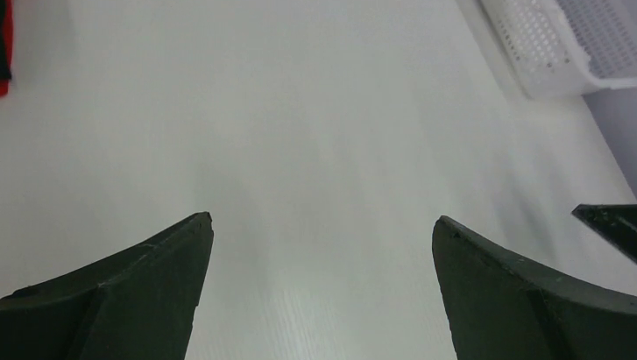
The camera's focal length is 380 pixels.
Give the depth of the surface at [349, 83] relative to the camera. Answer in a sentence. The camera's distance to the surface at [349, 83] comes out to 45.6 centimetres.
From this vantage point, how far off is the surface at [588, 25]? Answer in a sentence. The surface at [588, 25] appears at a camera distance of 71.1 centimetres.
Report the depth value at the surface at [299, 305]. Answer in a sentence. The distance between the lens and the surface at [299, 305] is 33.6 centimetres.
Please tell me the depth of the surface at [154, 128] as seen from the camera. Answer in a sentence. The surface at [154, 128] lies at roughly 33.6 centimetres from the camera.
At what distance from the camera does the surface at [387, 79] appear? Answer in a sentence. The surface at [387, 79] sits 48.8 centimetres from the camera.
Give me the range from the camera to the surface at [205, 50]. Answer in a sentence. From the lens, the surface at [205, 50] is about 38.6 centimetres away.
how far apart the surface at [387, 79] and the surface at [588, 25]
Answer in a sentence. Between the surface at [387, 79] and the surface at [588, 25], the distance is 50.8 centimetres.
